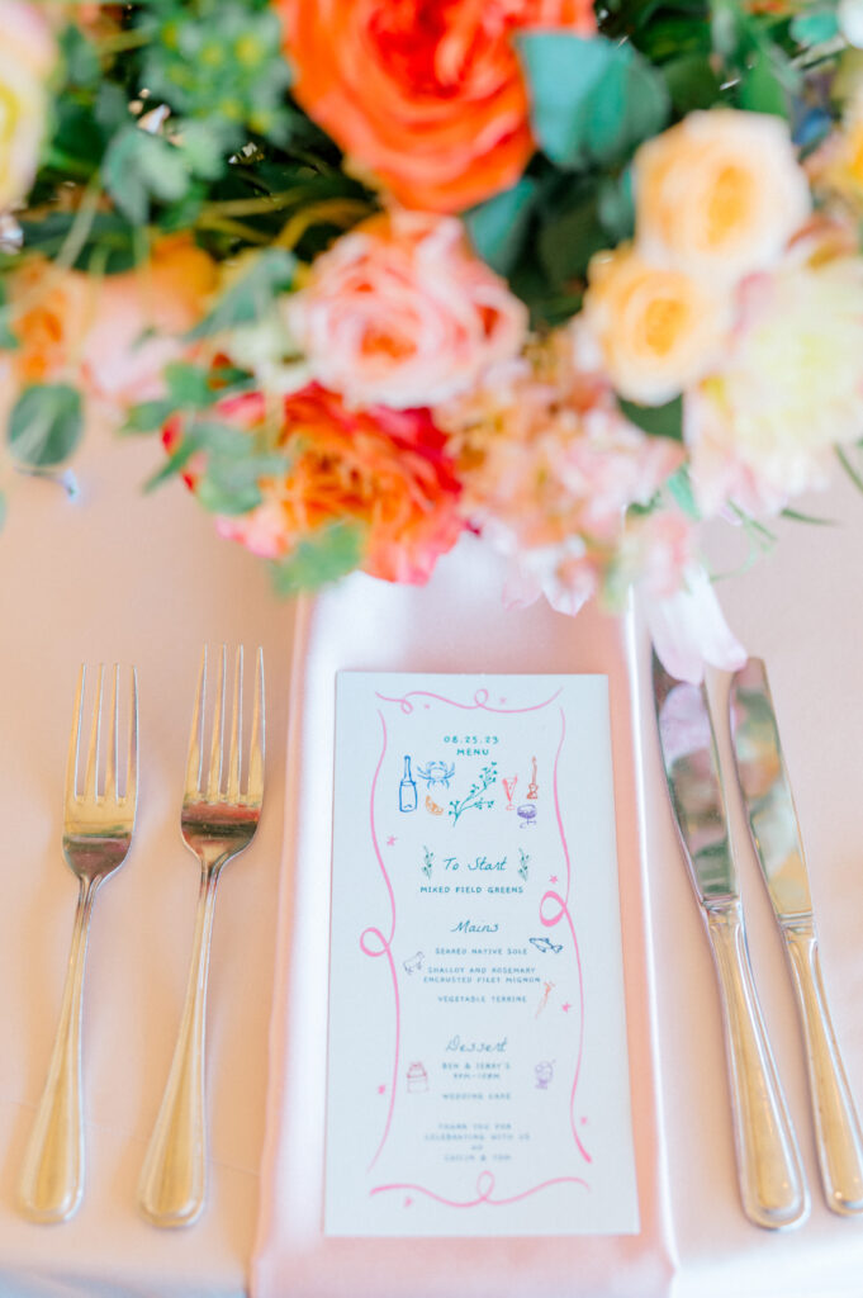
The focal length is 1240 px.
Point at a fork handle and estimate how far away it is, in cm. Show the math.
Position in the image: (184, 1097)
Edge pixels: (169, 1225), (210, 868)
Apparent size = √((210 − 169)² + (1225 − 868)²) = 359 px
True size ≈ 11.3 cm
Depth = focal length × true size ÷ apparent size = 1240 × 11.3 ÷ 359 = 39.0 cm
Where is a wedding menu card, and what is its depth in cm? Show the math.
Position in the image: (477, 961)
Edge pixels: (469, 677), (484, 1233)
Apparent size = √((484 − 469)² + (1233 − 677)²) = 556 px
True size ≈ 18.5 cm
Depth = focal length × true size ÷ apparent size = 1240 × 18.5 ÷ 556 = 41.3 cm
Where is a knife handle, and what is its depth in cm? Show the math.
Position in the image: (754, 1085)
Edge pixels: (722, 904), (779, 1228)
Apparent size = √((779 − 722)² + (1228 − 904)²) = 329 px
True size ≈ 10.5 cm
Depth = focal length × true size ÷ apparent size = 1240 × 10.5 ÷ 329 = 39.6 cm
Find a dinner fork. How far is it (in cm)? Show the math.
Position in the image: (213, 848)
Edge pixels: (170, 1226), (240, 645)
Apparent size = √((240 − 170)² + (1226 − 645)²) = 585 px
True size ≈ 19.2 cm
Depth = focal length × true size ÷ apparent size = 1240 × 19.2 ÷ 585 = 40.7 cm
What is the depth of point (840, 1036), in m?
0.414
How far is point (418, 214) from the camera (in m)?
0.308
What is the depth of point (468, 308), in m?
0.310
